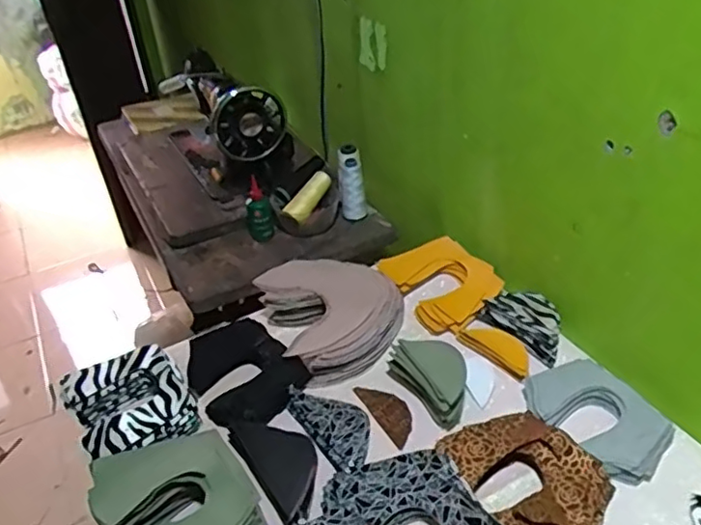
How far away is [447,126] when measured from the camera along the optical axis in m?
0.923

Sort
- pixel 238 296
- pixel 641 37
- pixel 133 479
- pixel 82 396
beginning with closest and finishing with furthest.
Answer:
pixel 641 37
pixel 133 479
pixel 82 396
pixel 238 296

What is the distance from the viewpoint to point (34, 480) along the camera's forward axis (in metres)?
1.573

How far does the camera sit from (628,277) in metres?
0.700

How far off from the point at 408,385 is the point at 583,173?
1.089 feet

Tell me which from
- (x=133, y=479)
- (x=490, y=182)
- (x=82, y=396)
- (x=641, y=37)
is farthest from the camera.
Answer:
(x=490, y=182)

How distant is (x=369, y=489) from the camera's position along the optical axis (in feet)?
2.129

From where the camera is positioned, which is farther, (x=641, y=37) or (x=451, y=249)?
(x=451, y=249)

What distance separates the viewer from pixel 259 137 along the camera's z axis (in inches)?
43.60

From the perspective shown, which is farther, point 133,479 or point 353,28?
point 353,28

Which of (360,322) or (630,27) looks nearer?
(630,27)

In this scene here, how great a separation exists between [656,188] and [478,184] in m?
0.310

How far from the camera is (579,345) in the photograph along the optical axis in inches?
31.64

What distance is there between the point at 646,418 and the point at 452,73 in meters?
0.516

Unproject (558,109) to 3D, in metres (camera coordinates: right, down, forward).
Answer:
(0.243, -0.179, 0.713)

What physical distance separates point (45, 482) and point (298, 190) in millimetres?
1089

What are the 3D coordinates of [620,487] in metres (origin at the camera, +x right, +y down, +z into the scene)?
(0.289, 0.241, 0.653)

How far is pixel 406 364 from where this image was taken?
0.781 m

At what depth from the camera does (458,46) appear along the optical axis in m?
0.842

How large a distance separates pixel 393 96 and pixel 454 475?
0.651 m

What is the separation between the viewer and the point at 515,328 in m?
0.817

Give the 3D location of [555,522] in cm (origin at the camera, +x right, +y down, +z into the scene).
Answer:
(20.1, 25.5, 59.8)

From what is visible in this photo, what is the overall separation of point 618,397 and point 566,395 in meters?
0.059
